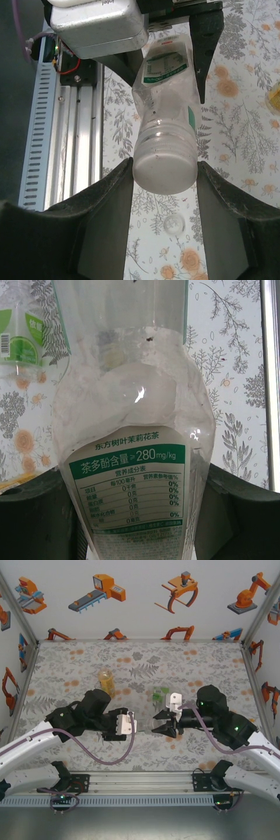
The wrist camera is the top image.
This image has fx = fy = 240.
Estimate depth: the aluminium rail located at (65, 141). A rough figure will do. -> Estimated at 42 cm.
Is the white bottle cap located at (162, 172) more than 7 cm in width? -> no
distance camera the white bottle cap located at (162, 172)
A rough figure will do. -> I'd estimate 13 cm.
